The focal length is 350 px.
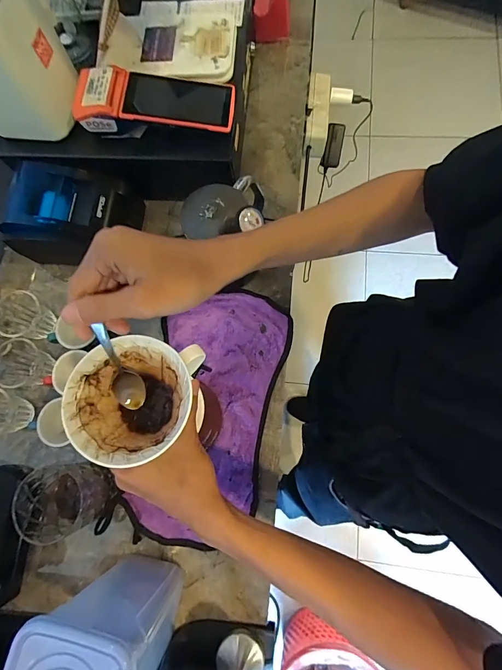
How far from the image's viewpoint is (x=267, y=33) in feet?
2.160

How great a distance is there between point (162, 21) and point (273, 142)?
24.2 cm

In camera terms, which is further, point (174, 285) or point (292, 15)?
point (292, 15)

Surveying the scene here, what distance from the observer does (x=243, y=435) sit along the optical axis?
0.488 meters

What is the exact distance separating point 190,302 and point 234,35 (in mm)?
527

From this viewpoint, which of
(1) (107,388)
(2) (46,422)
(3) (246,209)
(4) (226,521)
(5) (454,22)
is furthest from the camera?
(5) (454,22)

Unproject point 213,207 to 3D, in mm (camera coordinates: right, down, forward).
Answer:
(-46, -157, 429)

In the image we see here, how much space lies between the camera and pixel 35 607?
456mm

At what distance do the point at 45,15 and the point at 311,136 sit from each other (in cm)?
42.7

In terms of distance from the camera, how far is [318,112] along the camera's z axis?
63.2cm

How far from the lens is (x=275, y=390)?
50.3 cm

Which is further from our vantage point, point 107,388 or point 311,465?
point 311,465

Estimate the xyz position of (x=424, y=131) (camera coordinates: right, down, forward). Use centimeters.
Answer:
(83.0, -97.6, 166.5)

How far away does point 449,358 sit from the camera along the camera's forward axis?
28.0 cm

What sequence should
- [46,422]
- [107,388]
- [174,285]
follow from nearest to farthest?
[174,285] → [107,388] → [46,422]

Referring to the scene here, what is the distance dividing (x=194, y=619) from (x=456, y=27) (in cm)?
265.4

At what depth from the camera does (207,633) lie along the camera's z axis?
0.428 meters

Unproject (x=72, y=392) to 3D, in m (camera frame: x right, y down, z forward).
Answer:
(-0.161, 0.051, 0.313)

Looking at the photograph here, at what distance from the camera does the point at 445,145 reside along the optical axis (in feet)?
5.766

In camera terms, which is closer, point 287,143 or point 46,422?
point 46,422

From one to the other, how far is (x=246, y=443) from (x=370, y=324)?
9.14 inches

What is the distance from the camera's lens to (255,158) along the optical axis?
23.64 inches

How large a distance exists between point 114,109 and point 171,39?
170mm
